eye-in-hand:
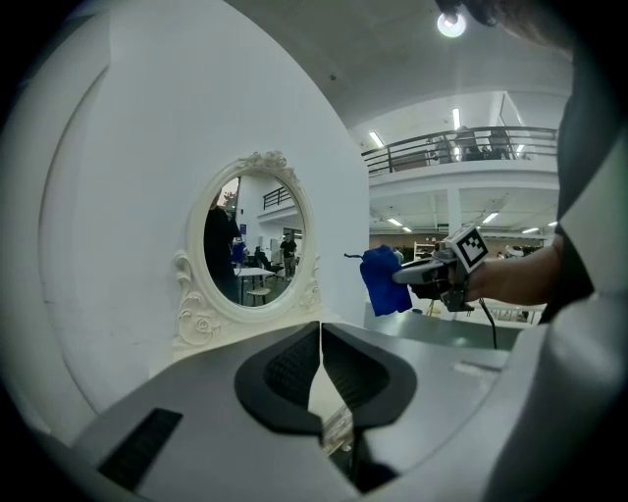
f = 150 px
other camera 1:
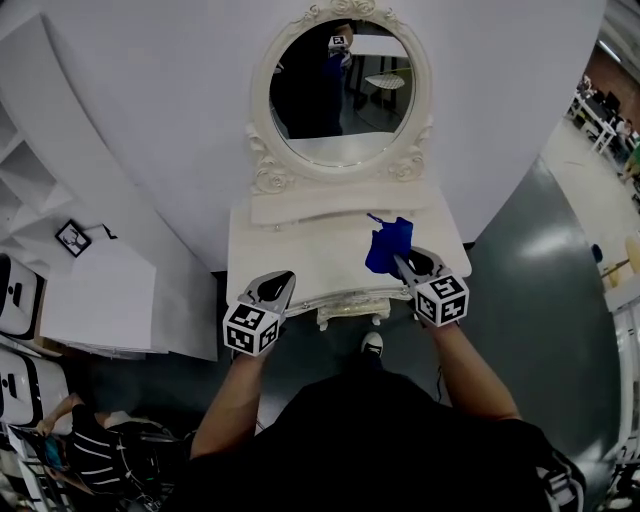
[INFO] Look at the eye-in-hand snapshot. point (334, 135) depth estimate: 91.6 cm
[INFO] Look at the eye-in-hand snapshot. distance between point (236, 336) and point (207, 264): 30.8 cm
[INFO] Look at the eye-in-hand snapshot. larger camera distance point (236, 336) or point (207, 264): point (236, 336)
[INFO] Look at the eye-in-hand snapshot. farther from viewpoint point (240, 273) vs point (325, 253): point (325, 253)
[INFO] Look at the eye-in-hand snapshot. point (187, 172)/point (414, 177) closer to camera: point (187, 172)
